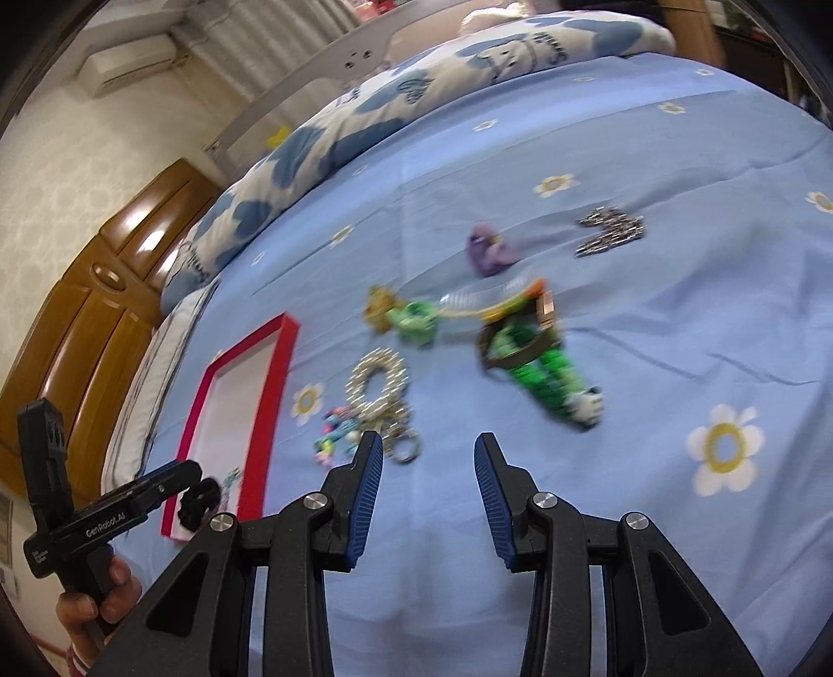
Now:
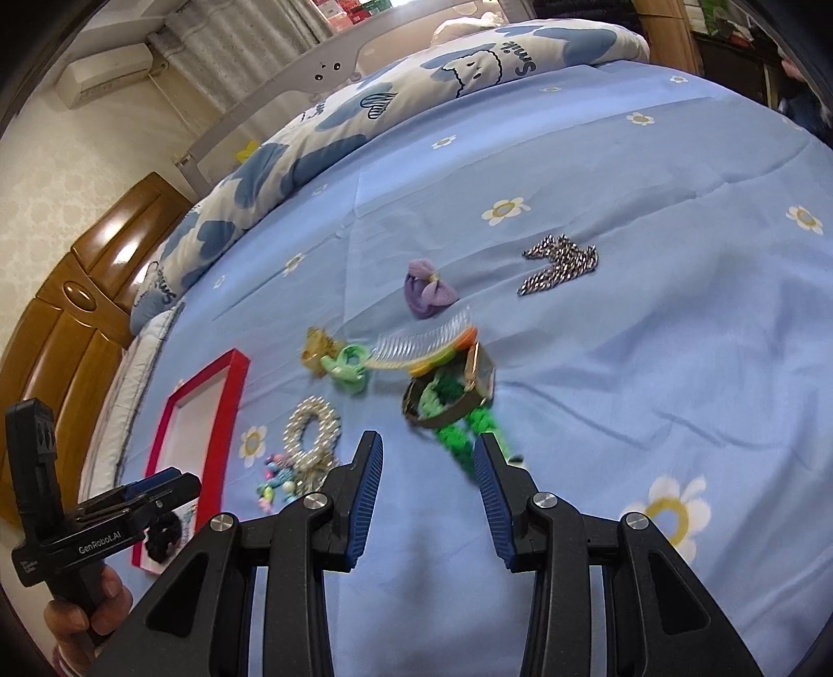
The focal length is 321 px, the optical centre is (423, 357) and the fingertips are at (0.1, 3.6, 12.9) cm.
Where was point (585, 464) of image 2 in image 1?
[653, 395]
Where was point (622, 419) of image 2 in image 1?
[680, 358]
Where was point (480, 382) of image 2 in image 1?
[553, 324]
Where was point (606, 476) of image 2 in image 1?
[672, 405]
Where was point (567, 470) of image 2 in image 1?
[638, 400]
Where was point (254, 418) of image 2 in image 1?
[308, 378]
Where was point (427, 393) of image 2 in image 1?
[501, 337]
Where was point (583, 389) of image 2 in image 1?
[644, 333]
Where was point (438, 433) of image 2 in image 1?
[514, 372]
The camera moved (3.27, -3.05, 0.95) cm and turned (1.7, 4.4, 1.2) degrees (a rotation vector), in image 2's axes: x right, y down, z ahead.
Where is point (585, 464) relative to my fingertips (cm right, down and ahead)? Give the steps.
Match in image 1: (653, 395)
Lens distortion: too large to triangulate
Depth ≈ 13.9 cm
Right of the camera ≈ 8.1 cm
Down from the camera ≈ 5.3 cm
Offset = (right, down, depth) - fingertips = (8.1, 5.3, 13.9) - (0.1, 3.6, 12.9) = (8.0, 1.7, 1.0) cm
Between the fingers? no
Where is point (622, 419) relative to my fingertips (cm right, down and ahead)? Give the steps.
Match in image 1: (680, 358)
Lens distortion: too large to triangulate
Depth ≈ 14.1 cm
Right of the camera ≈ 10.3 cm
Down from the camera ≈ 3.2 cm
Offset = (right, down, depth) - fingertips = (10.3, 3.2, 14.1) - (0.1, 3.6, 12.9) = (10.2, -0.4, 1.2) cm
Between the fingers? no
